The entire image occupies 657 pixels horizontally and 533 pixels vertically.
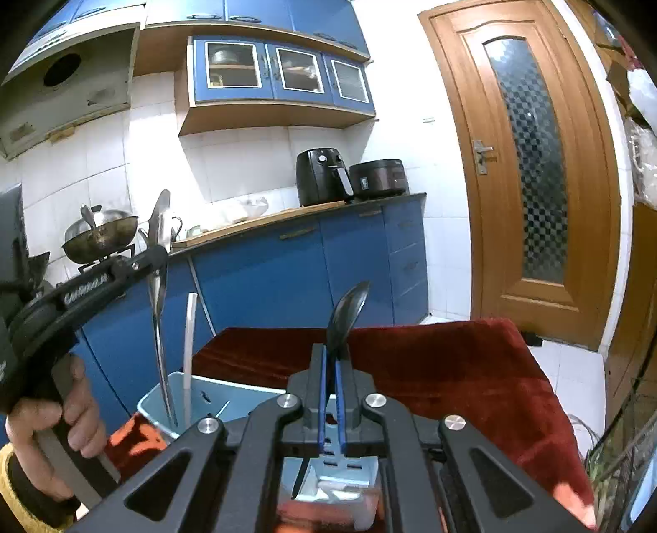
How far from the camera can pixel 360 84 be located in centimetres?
126.6

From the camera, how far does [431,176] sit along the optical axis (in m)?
1.289

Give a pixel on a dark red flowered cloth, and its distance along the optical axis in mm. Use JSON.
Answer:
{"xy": [452, 372], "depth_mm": 276}

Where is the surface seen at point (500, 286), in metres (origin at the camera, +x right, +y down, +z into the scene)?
(0.926, 0.091, 1.159)

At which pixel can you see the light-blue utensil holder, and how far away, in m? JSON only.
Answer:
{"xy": [153, 407], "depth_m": 0.161}

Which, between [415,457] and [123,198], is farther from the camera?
[123,198]

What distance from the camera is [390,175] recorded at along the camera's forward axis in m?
1.265

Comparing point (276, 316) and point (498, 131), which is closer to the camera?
point (276, 316)

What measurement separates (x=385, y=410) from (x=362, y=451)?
0.59 inches

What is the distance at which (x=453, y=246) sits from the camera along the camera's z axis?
1.328 m

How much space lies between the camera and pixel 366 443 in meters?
0.062

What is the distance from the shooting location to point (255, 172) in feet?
4.081

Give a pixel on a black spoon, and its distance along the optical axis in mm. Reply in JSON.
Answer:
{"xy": [348, 309], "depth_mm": 108}

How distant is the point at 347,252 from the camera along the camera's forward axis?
1025 mm

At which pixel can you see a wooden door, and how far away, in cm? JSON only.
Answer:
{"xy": [531, 162], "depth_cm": 85.2}

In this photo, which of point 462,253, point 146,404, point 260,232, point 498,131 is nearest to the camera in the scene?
point 146,404

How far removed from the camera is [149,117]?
83.7 cm

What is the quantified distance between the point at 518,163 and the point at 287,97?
1119 millimetres

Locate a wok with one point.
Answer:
[99,238]

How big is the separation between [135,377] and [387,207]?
1.200m

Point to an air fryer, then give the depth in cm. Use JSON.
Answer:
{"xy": [322, 175], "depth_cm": 113.9}

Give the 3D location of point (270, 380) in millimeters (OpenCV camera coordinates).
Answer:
(-84, 161, 335)

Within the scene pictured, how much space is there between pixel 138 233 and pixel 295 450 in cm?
119.6
